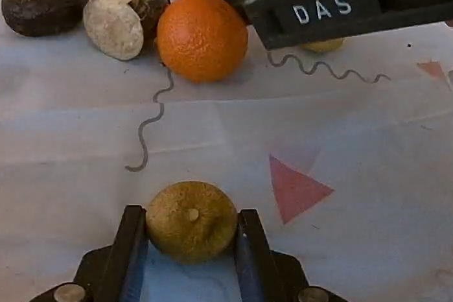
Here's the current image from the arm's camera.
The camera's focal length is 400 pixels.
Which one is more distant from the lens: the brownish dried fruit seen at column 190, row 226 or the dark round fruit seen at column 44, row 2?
It would be the dark round fruit.
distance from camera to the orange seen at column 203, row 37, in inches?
Approximately 6.0 in.
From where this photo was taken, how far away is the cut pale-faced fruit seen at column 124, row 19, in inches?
The camera is 6.3 in from the cut pale-faced fruit seen at column 124, row 19.
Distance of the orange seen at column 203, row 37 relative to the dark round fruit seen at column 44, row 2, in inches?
About 3.0 in.
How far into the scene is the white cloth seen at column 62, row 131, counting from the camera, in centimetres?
I'd say 14.2 cm.
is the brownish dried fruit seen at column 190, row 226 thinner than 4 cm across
Yes
